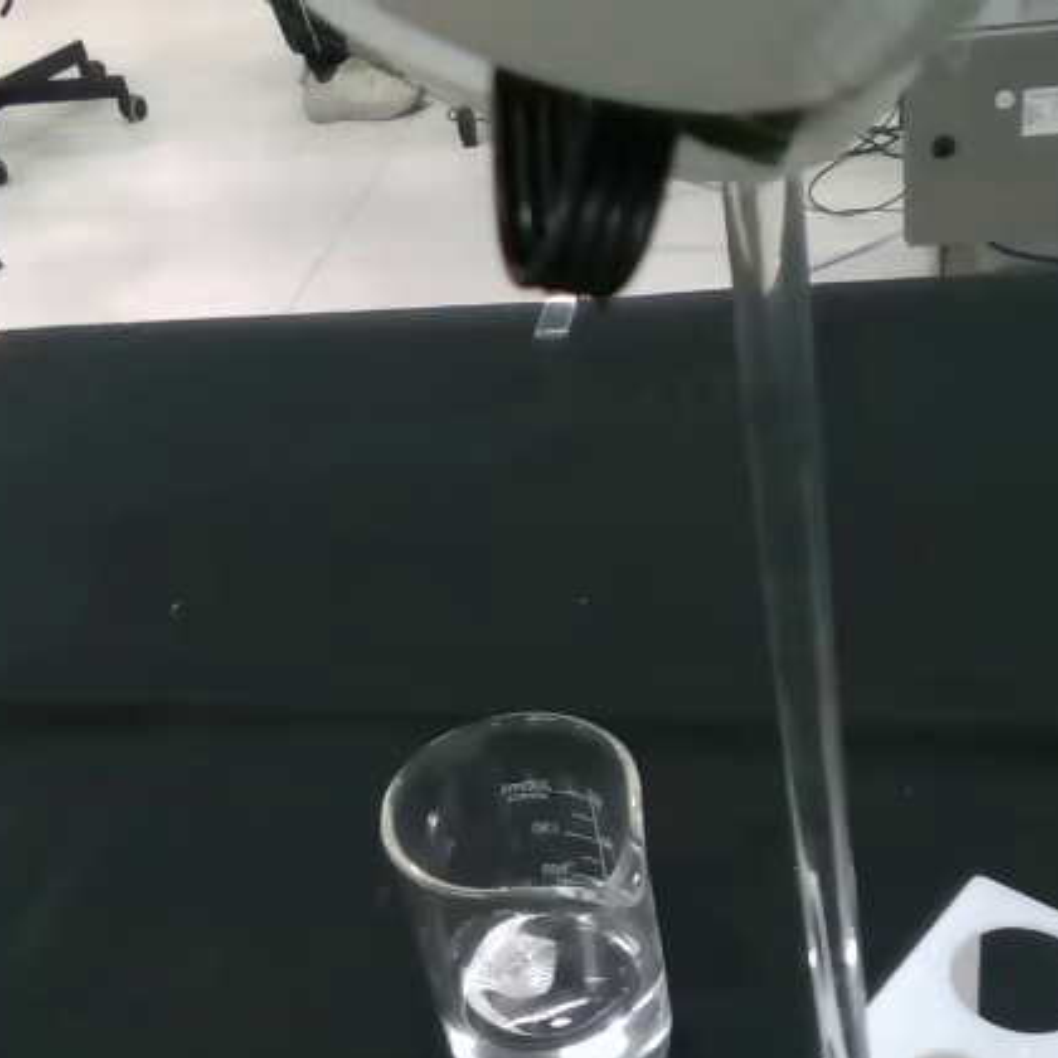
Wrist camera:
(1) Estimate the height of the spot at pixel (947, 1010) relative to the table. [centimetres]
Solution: 8.7
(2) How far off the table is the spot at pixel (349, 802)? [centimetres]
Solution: 0.0
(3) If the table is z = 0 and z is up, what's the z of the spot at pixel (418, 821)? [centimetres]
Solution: 8.3
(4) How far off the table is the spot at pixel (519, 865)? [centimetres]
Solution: 4.5
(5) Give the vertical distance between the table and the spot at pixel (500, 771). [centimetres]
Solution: 8.0
